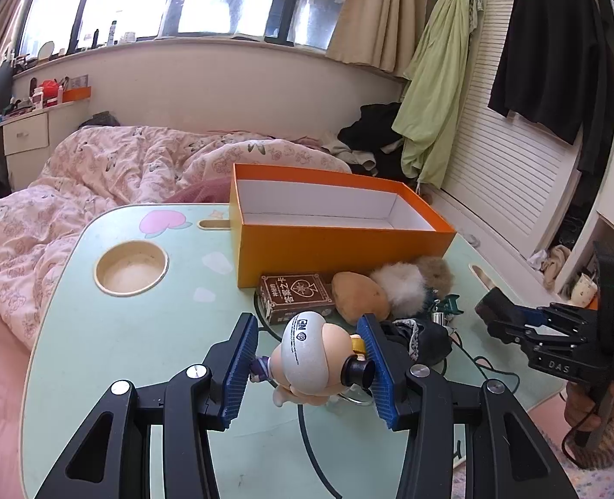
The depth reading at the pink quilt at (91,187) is 62cm.
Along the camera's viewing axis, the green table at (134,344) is 16cm out.
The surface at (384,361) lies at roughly 8cm from the camera.
